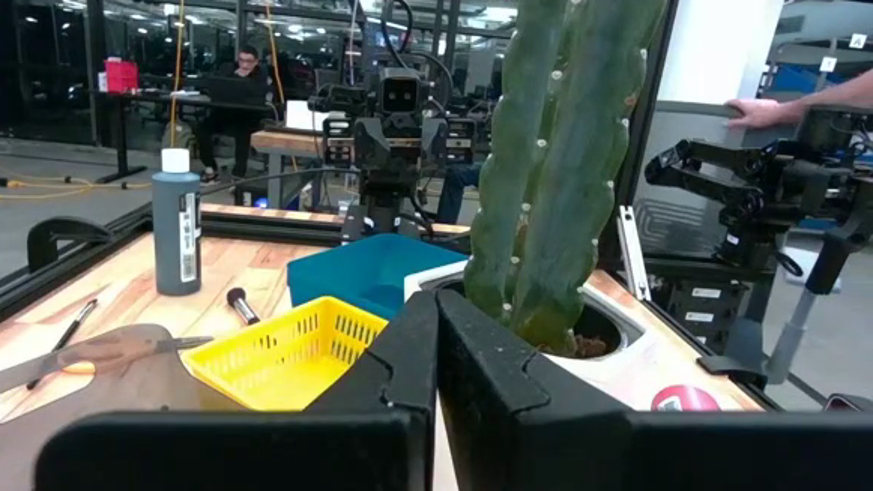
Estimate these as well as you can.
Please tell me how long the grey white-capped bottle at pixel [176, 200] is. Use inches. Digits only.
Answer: 6.5
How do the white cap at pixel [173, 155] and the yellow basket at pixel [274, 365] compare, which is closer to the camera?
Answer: yellow basket
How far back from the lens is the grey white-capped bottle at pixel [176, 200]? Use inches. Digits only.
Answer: 21.0
